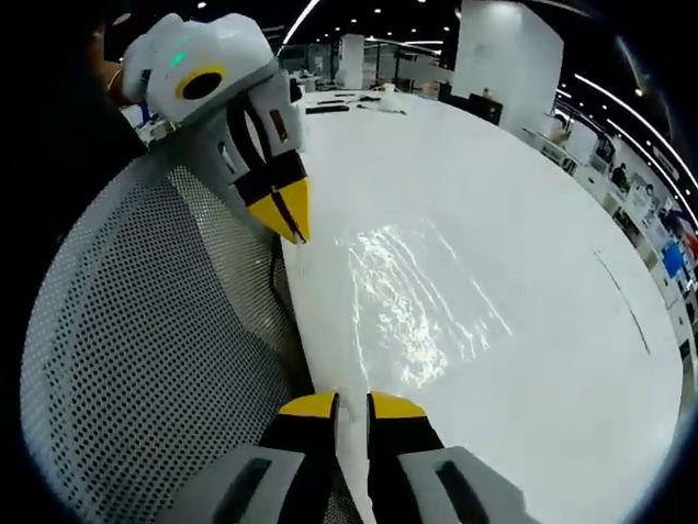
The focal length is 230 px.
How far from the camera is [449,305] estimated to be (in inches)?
7.88

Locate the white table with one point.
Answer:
[548,361]

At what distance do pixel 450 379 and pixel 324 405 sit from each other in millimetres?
118

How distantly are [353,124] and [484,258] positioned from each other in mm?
533

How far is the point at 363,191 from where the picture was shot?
0.32 metres

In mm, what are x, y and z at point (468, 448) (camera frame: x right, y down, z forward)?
(91, 138, 114)

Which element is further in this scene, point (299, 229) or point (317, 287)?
point (317, 287)

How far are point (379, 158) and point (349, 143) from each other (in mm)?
101

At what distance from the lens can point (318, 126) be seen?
561mm

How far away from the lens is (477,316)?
192mm

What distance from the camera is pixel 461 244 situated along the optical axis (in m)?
0.26

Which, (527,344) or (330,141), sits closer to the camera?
(527,344)

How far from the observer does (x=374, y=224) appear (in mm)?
273

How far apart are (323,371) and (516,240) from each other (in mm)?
310

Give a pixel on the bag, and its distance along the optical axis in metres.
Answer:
[409,301], 0.203 metres

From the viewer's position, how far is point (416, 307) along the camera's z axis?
7.85 inches

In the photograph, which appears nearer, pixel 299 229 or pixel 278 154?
pixel 278 154

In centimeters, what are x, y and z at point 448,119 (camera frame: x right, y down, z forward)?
(42.5, -63.0, 80.0)

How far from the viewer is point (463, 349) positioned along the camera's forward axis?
0.17 metres
